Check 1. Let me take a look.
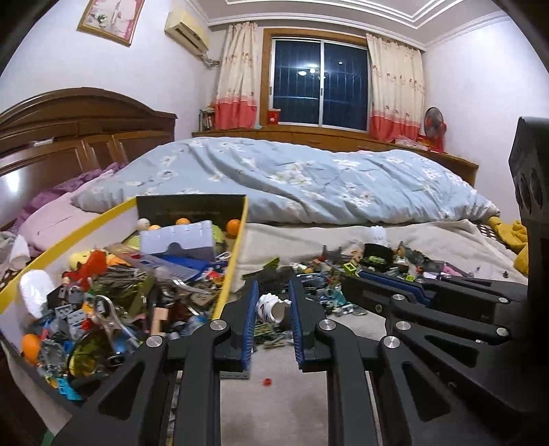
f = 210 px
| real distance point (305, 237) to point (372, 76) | 109.4 inches |
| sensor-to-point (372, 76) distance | 77.7 inches |
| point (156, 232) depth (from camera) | 10.8 inches |
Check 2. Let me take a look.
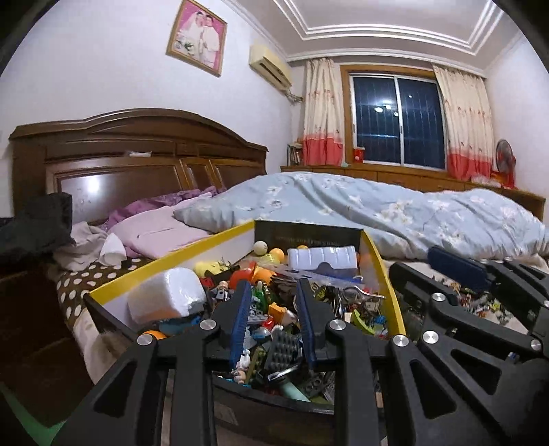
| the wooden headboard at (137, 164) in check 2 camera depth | 31.8 inches |
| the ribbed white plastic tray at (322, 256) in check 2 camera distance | 13.1 inches |
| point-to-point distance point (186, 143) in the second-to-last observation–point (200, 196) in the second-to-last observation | 20.4 inches |
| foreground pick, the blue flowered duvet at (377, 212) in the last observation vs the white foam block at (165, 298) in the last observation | The white foam block |
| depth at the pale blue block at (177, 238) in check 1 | 10.9 inches |
